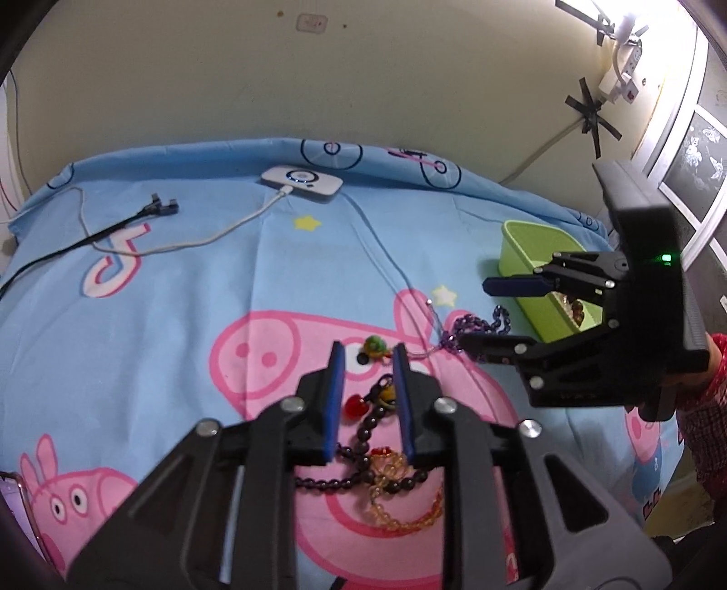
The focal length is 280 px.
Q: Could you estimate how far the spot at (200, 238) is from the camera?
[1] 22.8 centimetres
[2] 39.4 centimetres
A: 1
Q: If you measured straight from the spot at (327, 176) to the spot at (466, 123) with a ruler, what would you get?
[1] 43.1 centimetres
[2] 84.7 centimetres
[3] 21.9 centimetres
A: 3
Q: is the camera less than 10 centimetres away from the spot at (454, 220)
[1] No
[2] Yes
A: 1
